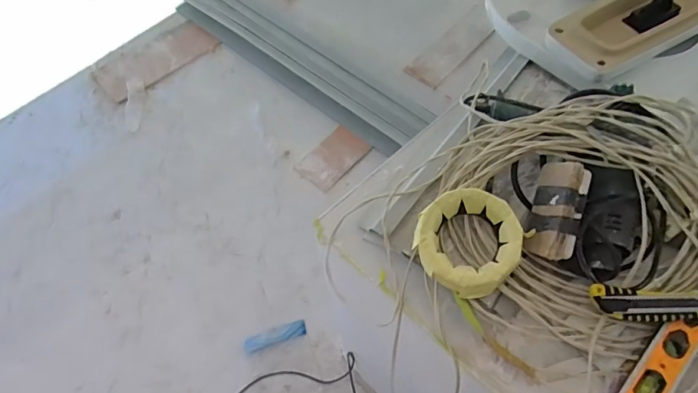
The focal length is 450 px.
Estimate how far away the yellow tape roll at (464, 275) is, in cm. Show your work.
Endpoints: (412, 243), (522, 243)
Actual span ~ 13.5 cm
Span in the image = 522 - 412 = 110 px
Distance from the camera = focal length * actual span / span in the image = 450 * 13.5 / 110 = 55.2 cm
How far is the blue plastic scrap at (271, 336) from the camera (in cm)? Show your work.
Endpoints: (243, 347), (305, 325)
Actual span ~ 20.0 cm
Span in the image = sqrt((305 - 243)**2 + (347 - 325)**2) = 66 px
Distance from the camera = focal length * actual span / span in the image = 450 * 20.0 / 66 = 136.4 cm
